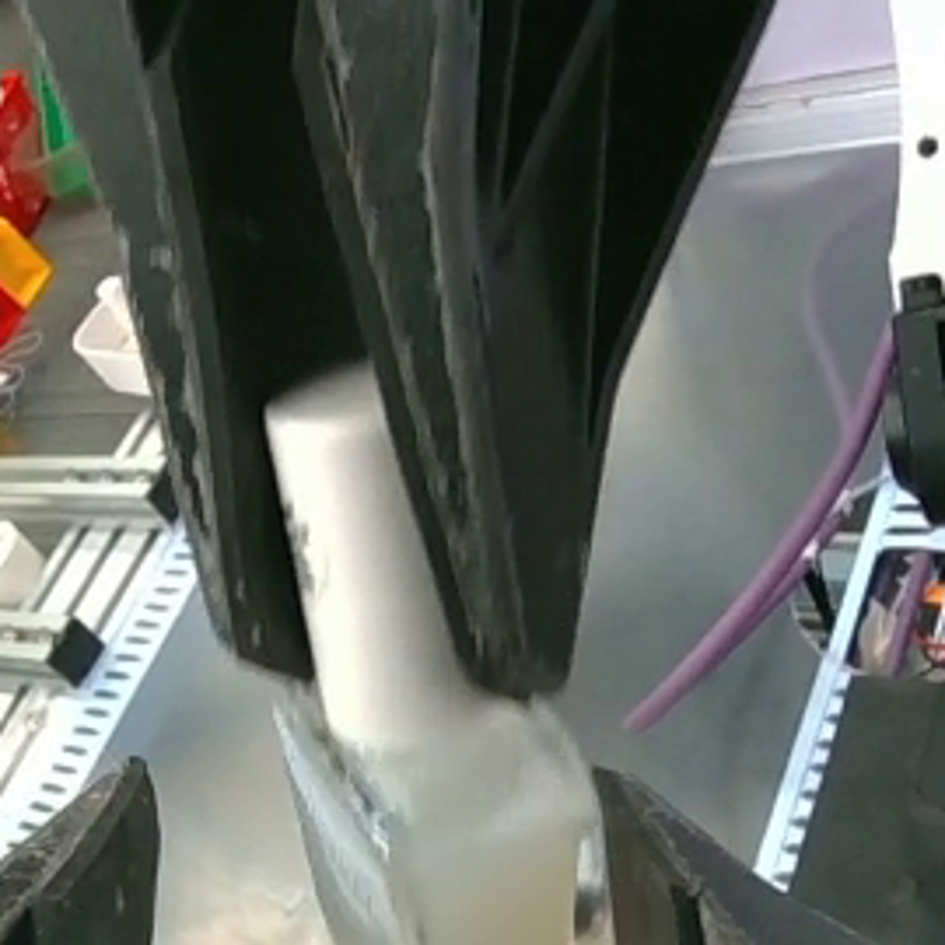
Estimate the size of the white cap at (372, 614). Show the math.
Physical size ≈ 3.1 cm
Edges: (296, 389), (416, 744)
Size in pixels = √((416 − 296)² + (744 − 389)²) = 375 px
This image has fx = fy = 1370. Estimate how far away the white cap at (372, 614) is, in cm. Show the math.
Depth = focal length × physical size / size in pixels = 1370 × 3.1 / 375 = 11.3 cm
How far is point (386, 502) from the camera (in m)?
0.108
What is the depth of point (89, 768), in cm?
68.0
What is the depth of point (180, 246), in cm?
10.3
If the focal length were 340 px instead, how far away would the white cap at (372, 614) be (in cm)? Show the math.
Depth = focal length × physical size / size in pixels = 340 × 3.1 / 375 = 2.8 cm
